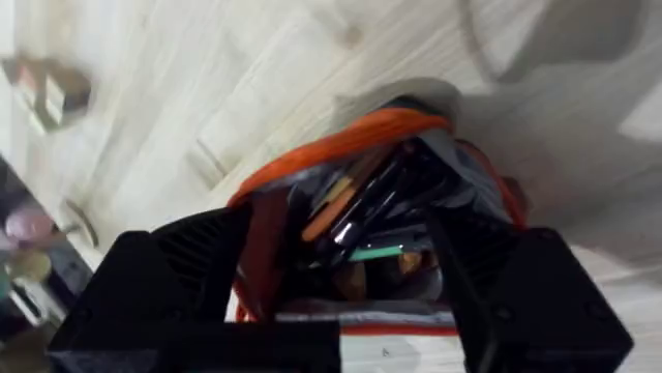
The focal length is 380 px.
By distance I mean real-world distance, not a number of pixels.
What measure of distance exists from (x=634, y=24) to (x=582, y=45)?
0.74 inches

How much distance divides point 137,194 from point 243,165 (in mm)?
230

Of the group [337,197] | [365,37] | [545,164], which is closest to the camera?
[545,164]

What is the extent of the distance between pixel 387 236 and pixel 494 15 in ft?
0.455

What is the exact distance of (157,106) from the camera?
376 millimetres

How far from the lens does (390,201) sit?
9.09 inches

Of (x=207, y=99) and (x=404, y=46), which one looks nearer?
(x=404, y=46)

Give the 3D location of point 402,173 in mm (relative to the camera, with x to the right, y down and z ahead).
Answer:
(39, -4, 221)

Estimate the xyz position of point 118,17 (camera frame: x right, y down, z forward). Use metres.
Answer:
(-0.199, -0.150, 0.347)

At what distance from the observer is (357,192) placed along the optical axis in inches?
9.22

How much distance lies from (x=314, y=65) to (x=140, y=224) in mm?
401

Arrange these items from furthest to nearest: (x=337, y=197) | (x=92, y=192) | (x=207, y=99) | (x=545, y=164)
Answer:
(x=92, y=192) → (x=207, y=99) → (x=337, y=197) → (x=545, y=164)

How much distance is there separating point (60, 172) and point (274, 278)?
53.4 cm

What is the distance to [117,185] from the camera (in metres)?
0.513

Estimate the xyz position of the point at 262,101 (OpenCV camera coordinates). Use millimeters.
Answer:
(-57, -62, 295)

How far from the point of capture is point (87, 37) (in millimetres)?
391

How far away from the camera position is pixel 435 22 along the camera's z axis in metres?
0.200

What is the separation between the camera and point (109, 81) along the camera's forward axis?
0.405 metres

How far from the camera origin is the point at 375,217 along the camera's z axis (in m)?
0.237

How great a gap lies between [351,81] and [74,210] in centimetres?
61.5

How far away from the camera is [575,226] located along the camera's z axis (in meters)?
0.208

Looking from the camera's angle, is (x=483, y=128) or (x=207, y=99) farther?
(x=207, y=99)

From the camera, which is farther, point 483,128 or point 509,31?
point 483,128
